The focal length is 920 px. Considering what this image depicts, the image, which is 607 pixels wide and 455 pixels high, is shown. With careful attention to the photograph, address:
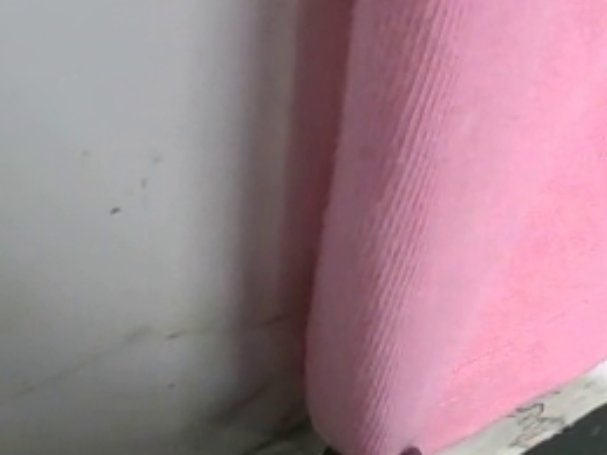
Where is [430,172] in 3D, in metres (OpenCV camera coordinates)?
(0.013, -0.006, 0.095)

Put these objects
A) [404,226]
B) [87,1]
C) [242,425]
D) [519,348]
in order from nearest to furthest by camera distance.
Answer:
[87,1] < [404,226] < [242,425] < [519,348]

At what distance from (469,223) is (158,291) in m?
0.04

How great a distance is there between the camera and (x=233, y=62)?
0.284 feet

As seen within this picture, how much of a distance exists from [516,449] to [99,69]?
0.16 metres

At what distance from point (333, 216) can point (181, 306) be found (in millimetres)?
20

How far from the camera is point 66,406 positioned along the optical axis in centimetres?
10.6

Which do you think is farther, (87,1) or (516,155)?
(516,155)

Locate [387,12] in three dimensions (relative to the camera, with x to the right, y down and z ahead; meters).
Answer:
(0.008, -0.019, 0.085)

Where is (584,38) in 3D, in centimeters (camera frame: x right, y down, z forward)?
(3.3, -2.2, 10.8)

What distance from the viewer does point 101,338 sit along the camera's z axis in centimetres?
10.1

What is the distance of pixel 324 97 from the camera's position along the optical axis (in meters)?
0.10

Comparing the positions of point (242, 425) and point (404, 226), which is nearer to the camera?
point (404, 226)

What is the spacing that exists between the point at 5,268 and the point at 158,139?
0.02 m

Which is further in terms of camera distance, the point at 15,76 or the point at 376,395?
the point at 376,395

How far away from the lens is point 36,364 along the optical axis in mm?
98

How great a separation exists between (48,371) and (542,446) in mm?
156

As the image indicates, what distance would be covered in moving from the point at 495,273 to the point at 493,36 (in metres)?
0.05

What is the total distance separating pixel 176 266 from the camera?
0.330 feet

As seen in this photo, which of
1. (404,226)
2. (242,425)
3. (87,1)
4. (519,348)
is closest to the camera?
(87,1)

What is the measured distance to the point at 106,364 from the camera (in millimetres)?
105

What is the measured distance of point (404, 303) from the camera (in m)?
0.11

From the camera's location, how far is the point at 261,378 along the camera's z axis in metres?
0.12
